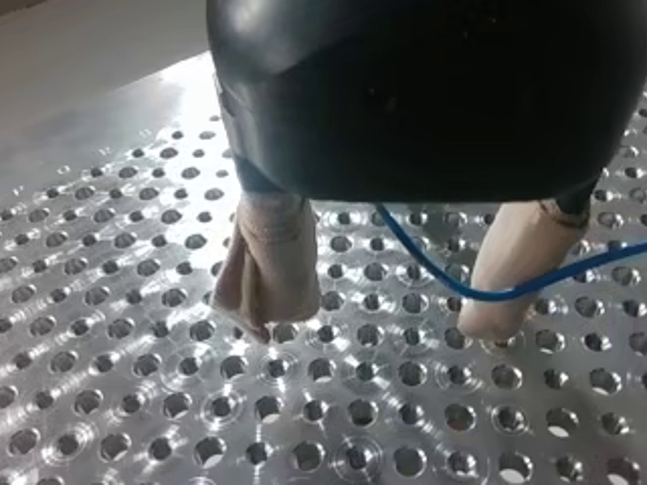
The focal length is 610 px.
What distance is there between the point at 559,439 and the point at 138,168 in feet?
0.674

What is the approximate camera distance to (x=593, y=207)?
0.753 feet

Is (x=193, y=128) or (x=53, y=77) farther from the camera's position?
(x=53, y=77)

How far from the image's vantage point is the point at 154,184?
0.270 m

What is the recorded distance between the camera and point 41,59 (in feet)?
1.212

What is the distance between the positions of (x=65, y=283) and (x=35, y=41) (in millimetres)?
222

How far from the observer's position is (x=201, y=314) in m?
0.214

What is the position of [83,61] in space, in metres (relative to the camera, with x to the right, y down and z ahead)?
(-0.135, -0.102, 0.363)

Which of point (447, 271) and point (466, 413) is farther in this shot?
point (447, 271)

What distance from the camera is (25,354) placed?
8.31 inches

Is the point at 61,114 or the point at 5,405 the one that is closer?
the point at 5,405

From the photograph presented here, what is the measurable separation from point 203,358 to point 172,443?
30 millimetres

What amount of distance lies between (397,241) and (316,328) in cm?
4.8

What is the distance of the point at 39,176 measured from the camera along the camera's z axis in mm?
284

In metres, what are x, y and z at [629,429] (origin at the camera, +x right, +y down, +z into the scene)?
(0.085, 0.052, 0.164)

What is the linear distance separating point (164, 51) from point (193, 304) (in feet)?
0.658

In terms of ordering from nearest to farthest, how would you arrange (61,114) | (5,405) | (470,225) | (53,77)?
(5,405) < (470,225) < (61,114) < (53,77)

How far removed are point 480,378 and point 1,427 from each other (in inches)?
5.72

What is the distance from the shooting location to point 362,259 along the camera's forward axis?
224 millimetres

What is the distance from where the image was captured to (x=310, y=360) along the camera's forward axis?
194 mm

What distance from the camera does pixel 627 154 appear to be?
25.4 centimetres

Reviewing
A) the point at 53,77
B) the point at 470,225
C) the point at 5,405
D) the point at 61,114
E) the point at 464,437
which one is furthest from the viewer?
the point at 53,77

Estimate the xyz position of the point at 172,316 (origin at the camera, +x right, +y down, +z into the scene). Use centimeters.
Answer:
(-5.2, 2.6, 21.5)
